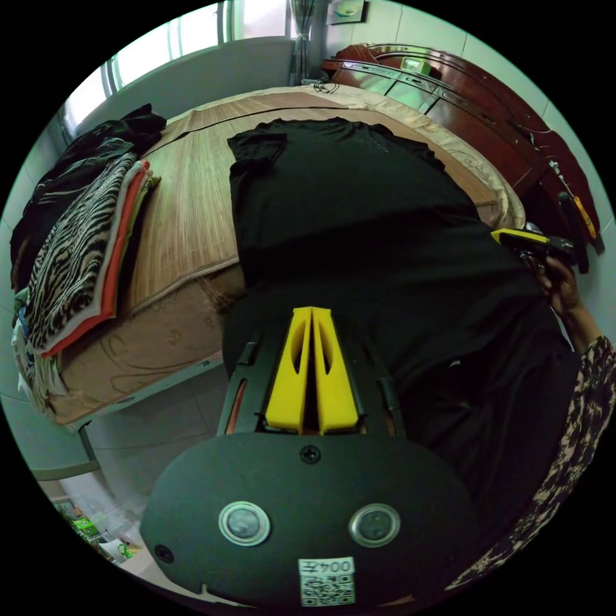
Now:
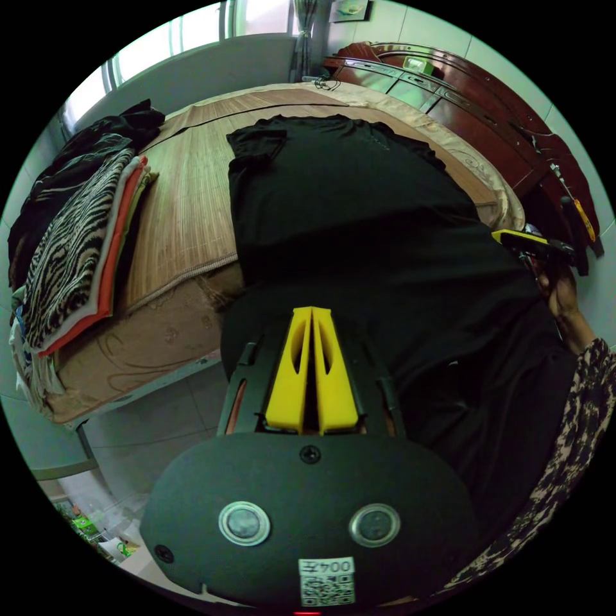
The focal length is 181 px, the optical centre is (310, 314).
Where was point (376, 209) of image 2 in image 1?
[376, 210]
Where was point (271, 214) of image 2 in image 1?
[272, 217]
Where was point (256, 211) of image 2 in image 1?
[257, 214]
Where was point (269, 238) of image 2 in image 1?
[270, 240]
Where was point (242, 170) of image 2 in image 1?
[243, 173]
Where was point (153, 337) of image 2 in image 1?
[156, 339]
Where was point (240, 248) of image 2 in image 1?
[242, 251]
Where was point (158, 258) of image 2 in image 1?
[161, 261]
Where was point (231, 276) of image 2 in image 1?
[233, 278]
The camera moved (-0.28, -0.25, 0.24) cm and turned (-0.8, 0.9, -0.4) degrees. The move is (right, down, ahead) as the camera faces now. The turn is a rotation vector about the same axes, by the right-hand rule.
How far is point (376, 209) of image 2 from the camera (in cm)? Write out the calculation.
Same point in image 1: (376, 210)
Lens distortion: too large to triangulate
Estimated depth ≈ 26.5 cm
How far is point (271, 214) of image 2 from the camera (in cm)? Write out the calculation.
Same point in image 1: (272, 217)
Lens distortion: too large to triangulate
Estimated depth ≈ 24.7 cm
